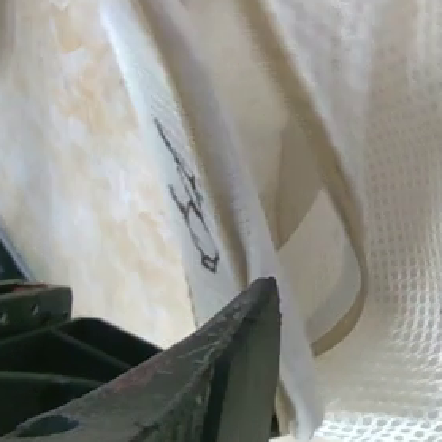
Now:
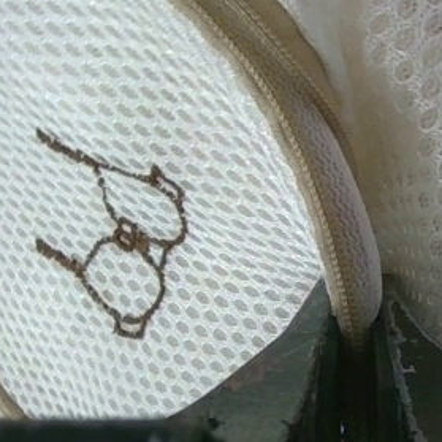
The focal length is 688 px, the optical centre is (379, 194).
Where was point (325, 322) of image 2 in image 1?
on the gripper
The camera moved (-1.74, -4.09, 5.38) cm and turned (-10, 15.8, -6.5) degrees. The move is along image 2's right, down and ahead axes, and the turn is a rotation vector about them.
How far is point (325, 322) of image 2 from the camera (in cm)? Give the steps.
Same point in image 1: it moves with the camera, so can't triangulate
Estimated depth ≈ 11.2 cm
